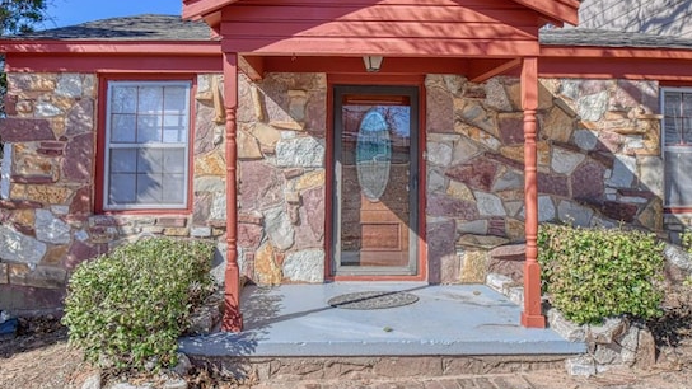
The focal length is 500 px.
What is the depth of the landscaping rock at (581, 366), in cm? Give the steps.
Opposite edges: (565, 366), (596, 366)
Real span ≈ 22.4 cm
Span in pixels = 596 - 565 = 31 px
Depth = focal length · real span / span in pixels = 500 · 22.4 / 31 = 361.3 cm
